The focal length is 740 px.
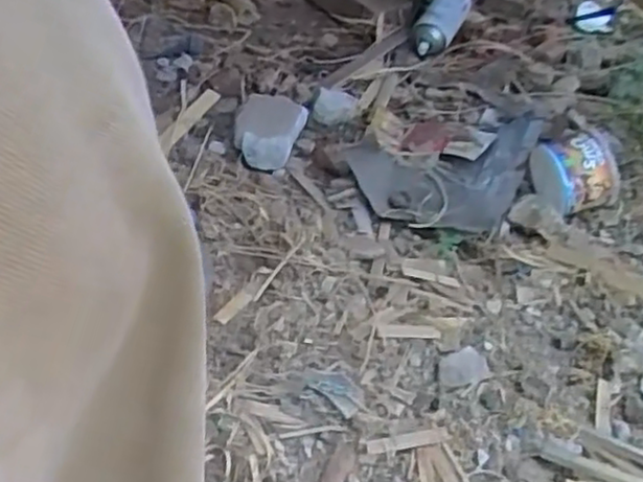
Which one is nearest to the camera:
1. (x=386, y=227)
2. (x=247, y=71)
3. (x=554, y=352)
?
(x=554, y=352)

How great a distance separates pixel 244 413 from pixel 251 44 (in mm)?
721

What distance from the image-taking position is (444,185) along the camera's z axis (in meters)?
0.980

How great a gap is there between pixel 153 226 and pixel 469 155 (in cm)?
92.5

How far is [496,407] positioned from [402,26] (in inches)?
28.90

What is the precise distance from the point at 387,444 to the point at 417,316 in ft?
0.510

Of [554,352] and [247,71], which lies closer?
[554,352]

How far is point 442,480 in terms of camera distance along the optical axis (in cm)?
63.6

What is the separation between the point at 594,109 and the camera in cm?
113.9

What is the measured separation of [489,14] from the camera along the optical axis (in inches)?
54.30

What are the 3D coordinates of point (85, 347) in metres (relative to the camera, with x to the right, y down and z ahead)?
(-0.033, 0.015, 0.102)

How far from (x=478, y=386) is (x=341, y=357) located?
0.132 m

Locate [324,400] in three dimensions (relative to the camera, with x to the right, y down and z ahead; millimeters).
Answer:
(3, 145, 672)

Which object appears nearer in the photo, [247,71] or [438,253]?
[438,253]

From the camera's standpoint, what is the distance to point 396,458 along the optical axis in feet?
2.125

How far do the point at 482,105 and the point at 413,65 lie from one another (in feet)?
0.467

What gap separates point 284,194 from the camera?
893 mm

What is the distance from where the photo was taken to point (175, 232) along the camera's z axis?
0.111 m

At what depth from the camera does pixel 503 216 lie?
3.018 ft

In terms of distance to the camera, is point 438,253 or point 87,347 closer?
point 87,347

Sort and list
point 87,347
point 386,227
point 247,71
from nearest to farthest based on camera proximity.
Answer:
1. point 87,347
2. point 386,227
3. point 247,71

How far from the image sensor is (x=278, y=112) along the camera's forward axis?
972mm

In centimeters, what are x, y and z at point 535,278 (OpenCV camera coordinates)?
(24.3, 4.2, 84.5)
